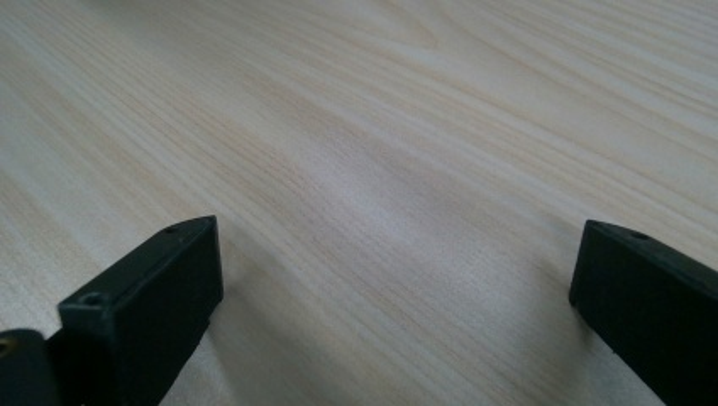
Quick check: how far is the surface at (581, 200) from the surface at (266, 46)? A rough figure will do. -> The direct distance between the surface at (581, 200) and the surface at (266, 46) works out to 12 centimeters.
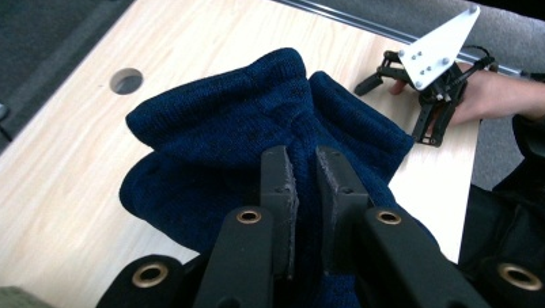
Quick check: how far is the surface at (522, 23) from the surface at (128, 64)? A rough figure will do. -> The direct distance between the surface at (522, 23) and the surface at (128, 64) works out to 177 centimeters.
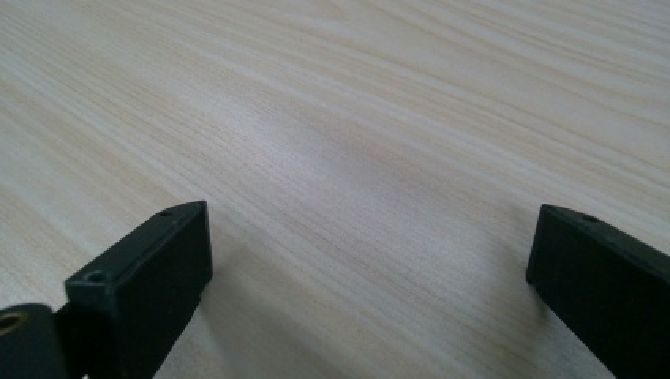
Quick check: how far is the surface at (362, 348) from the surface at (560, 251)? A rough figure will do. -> The direct distance between the surface at (362, 348) and the surface at (560, 251) works out to 5 centimeters.
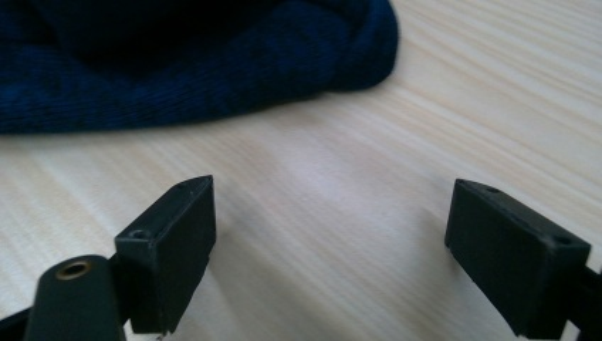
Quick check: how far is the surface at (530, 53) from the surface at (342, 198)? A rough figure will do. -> The direct distance between the surface at (530, 53) and the surface at (342, 198) works out to 12 centimeters.
